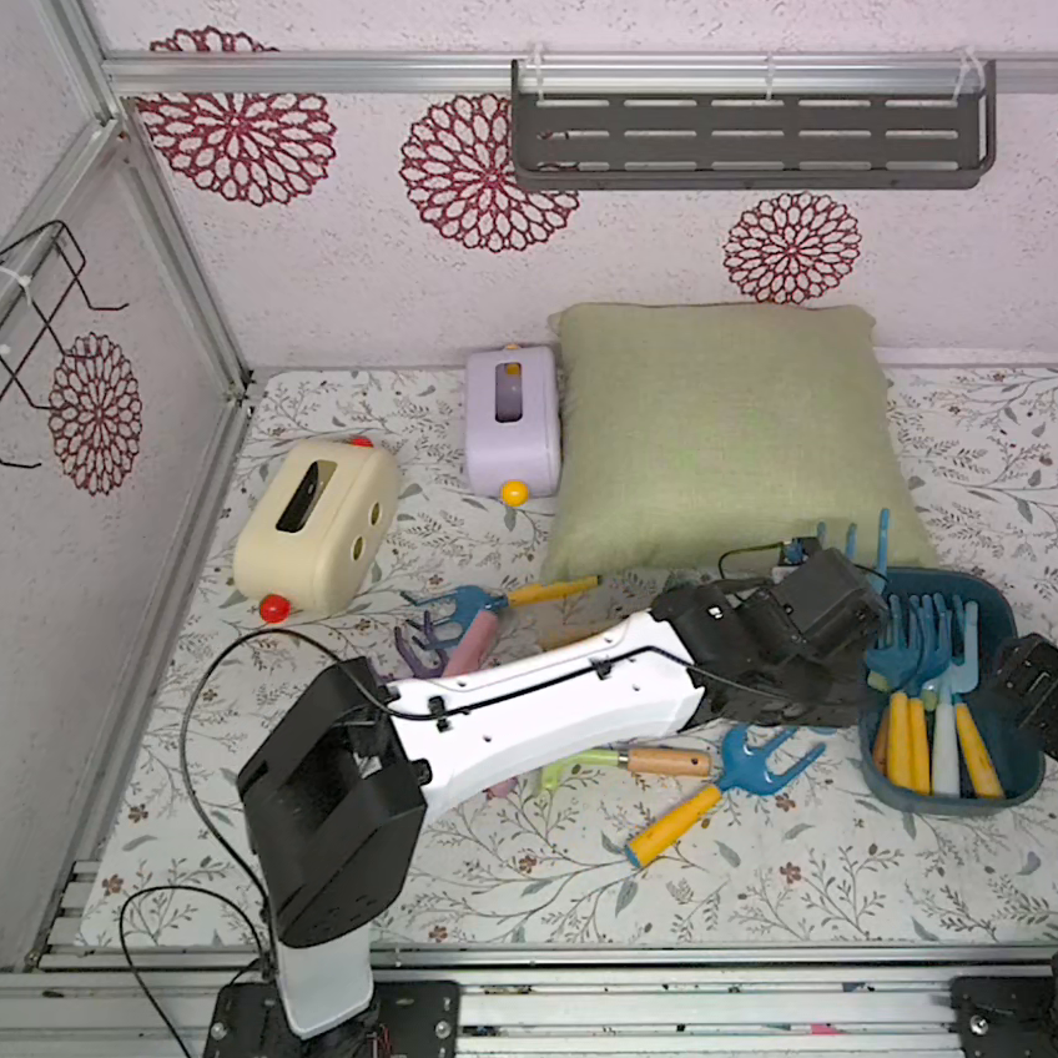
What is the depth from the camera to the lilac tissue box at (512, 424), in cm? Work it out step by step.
Real span ≈ 10.8 cm
Edge pixels: (465, 424), (559, 424)
Apparent span = 559 − 465 = 94 px
Focal length ≈ 930 px
Distance = focal length × real span ÷ apparent span = 930 × 10.8 ÷ 94 = 106.9 cm
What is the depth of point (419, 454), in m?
1.157
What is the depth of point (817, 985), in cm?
78.9
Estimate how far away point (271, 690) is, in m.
0.955
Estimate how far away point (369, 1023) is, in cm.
66.1
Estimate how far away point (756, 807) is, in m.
0.874
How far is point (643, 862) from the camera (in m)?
0.835
